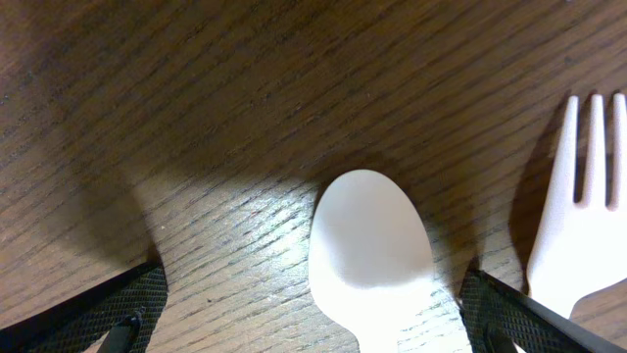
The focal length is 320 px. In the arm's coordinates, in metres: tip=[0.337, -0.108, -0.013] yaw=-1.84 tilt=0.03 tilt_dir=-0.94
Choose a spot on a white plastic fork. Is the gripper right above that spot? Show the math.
White plastic fork: at (578, 260)
Where the gripper would land: (309, 288)
Error right in the image ≈ 0.070 m
Error up in the image ≈ 0.016 m
Image right, in the arm's axes = (cos(yaw), sin(yaw)) = (cos(-1.84), sin(-1.84)) = (-0.266, -0.964)
Image up, in the arm's axes = (-sin(yaw), cos(yaw)) = (0.964, -0.266)
Move = error right × image right + error up × image up = 0.070 × (-0.266, -0.964) + 0.016 × (0.964, -0.266) = (-0.003, -0.072) m
New position = tip + move = (0.337, -0.108) + (-0.003, -0.072) = (0.334, -0.180) m
Length of the move = √((-0.003)² + (-0.072)²) = 0.072 m
Lined up (within 0.02 m)? 0.072 ≥ 0.02, so no
